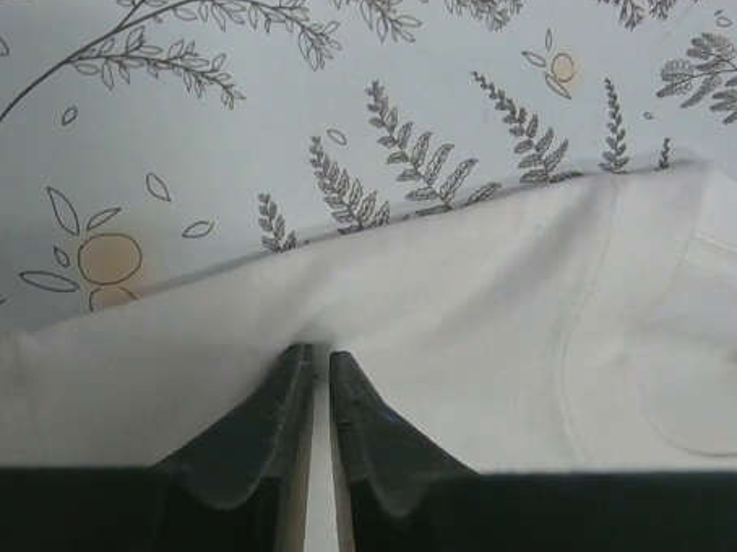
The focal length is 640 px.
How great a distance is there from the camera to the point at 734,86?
0.20 meters

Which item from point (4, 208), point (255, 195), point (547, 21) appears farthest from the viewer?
point (547, 21)

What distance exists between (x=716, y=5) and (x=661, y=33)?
23mm

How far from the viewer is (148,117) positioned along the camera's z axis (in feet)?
0.43

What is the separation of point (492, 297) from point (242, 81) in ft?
0.27

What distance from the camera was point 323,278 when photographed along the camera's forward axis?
0.15 meters

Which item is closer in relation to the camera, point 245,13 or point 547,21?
point 245,13

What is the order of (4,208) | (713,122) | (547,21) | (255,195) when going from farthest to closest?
(713,122) > (547,21) > (255,195) > (4,208)

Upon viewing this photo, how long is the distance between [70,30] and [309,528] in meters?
0.13

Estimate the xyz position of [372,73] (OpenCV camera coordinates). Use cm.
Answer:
(0.1, -4.7, 15.0)

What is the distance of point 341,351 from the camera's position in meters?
0.15

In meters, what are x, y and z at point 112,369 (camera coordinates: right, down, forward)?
(-0.055, 0.020, 0.133)

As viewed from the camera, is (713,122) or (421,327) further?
(713,122)

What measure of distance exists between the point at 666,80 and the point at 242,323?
141 millimetres

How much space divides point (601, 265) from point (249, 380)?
0.324 ft

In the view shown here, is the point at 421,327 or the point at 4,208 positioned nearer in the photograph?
the point at 4,208

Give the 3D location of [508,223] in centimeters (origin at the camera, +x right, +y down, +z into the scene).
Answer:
(3.6, -1.3, 16.6)

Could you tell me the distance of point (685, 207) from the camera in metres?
0.19

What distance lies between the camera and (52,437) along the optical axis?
0.13 meters

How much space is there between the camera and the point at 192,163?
135mm

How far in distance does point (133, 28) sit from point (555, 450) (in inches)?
6.15

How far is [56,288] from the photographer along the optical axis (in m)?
0.13

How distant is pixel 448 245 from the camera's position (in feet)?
0.53
